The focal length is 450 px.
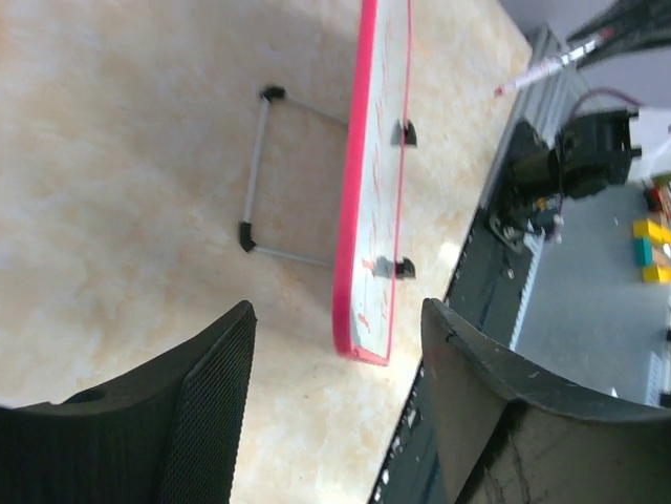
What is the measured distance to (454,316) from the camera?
0.125 meters

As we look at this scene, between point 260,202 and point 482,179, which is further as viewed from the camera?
point 482,179

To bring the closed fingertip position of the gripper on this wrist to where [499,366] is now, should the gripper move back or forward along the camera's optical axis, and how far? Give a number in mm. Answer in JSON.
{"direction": "back", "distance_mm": 59}

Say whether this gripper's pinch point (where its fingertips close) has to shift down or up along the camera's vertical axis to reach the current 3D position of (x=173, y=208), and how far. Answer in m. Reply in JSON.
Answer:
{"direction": "up", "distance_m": 0.053}

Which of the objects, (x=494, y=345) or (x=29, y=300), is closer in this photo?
(x=494, y=345)

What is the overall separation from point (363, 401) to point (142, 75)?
341 millimetres

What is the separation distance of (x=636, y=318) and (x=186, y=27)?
801 mm

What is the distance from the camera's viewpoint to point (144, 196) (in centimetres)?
34.3

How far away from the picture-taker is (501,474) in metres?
0.077

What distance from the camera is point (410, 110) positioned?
0.528 meters

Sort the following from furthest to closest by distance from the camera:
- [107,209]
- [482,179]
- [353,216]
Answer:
[482,179]
[107,209]
[353,216]

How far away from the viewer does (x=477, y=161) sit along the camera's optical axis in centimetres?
58.6

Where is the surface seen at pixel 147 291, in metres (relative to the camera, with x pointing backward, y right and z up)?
(-0.334, -0.139, -0.029)

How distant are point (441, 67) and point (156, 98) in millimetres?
368

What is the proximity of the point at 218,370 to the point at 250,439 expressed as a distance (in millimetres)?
286

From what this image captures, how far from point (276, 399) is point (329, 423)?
59 mm

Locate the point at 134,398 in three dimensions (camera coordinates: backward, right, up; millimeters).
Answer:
(-73, -33, -24)

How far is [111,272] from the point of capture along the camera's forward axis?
32.3cm

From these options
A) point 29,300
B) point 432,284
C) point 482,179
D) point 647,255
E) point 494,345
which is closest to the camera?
point 494,345

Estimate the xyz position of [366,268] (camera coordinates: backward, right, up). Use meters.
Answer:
(-0.207, 0.014, -0.007)

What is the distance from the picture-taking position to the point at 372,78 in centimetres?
18.8

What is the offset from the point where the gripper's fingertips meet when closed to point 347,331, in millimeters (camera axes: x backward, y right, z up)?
(-12, 3, -9)

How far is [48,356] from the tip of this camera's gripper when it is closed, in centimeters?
24.2

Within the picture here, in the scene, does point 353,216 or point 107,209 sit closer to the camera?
point 353,216

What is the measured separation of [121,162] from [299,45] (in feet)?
0.707

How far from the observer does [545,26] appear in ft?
2.433

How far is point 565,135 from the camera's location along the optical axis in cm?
51.7
